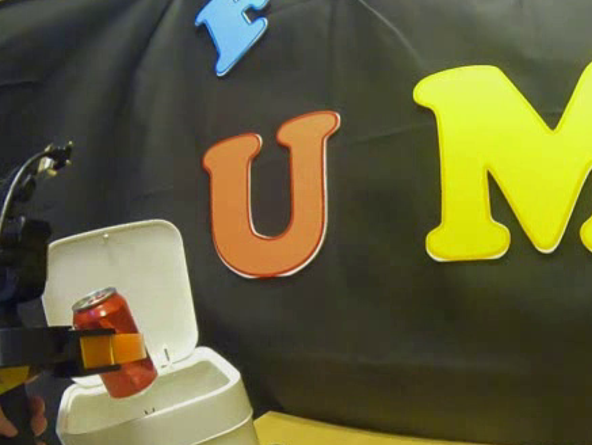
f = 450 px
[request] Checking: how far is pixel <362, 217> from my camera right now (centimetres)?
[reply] Looks like 64 centimetres.
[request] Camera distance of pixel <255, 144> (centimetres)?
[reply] 79 centimetres.
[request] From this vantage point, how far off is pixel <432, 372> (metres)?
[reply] It's about 0.58 metres away.
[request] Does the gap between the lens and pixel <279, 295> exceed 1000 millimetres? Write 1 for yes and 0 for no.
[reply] 0
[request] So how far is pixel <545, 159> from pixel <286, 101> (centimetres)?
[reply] Roughly 45 centimetres.
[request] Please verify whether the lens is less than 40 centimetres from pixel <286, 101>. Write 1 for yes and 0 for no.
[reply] 0
